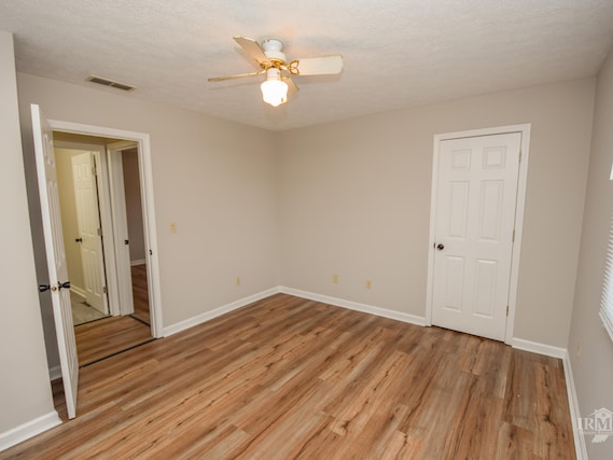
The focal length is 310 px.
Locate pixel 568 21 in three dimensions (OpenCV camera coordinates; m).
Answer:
(1.46, -1.17, 1.70)

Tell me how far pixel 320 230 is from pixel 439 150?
1833mm

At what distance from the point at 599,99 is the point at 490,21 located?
1408 millimetres

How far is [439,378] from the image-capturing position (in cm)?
257

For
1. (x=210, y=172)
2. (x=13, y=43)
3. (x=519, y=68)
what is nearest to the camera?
(x=13, y=43)

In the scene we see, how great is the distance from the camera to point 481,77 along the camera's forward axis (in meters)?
2.52

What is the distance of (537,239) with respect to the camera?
2863 millimetres

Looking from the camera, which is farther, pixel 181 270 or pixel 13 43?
pixel 181 270

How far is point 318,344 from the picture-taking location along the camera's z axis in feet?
10.4

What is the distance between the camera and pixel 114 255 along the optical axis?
3.88 metres

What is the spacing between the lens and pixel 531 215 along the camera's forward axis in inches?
113

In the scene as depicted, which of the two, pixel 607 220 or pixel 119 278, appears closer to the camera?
pixel 607 220

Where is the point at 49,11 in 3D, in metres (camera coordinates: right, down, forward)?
(-1.35, -1.15, 1.61)

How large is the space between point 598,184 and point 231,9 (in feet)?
8.73

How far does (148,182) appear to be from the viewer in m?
3.16

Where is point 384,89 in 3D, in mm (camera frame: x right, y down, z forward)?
(713, -1287, 2809)

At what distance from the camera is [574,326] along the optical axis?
100.0 inches

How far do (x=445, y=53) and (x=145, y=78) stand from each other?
2.29 metres

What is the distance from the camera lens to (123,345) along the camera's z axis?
125 inches

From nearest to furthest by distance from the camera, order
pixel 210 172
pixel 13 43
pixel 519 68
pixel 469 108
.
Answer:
pixel 13 43 → pixel 519 68 → pixel 469 108 → pixel 210 172

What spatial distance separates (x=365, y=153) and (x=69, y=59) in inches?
115

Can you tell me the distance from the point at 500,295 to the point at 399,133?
2.04 m

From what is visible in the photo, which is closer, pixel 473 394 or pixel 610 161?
pixel 610 161
